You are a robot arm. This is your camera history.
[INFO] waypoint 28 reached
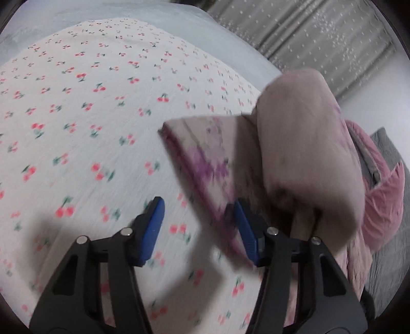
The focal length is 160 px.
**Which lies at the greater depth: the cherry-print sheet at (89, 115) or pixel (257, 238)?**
The cherry-print sheet at (89, 115) is the farther one.

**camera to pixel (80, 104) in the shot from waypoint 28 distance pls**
Pixel (80, 104) in the shot from waypoint 28 sits about 102 millimeters away.

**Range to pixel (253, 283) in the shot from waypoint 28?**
About 108 millimeters.

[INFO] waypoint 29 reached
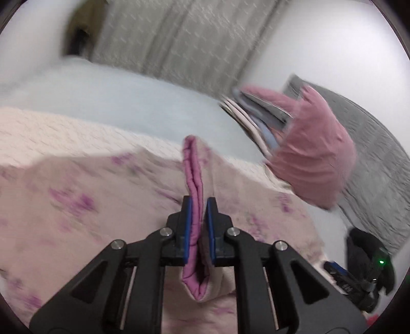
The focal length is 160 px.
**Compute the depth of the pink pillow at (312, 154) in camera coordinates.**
Somewhere near 465 millimeters.

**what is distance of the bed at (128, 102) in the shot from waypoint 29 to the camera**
It's 566 millimeters away.

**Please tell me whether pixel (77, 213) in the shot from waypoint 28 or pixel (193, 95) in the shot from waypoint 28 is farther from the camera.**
Pixel (193, 95) in the shot from waypoint 28 is farther.

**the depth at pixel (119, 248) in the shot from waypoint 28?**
Pixel (119, 248) in the shot from waypoint 28 sits about 60 millimeters away.

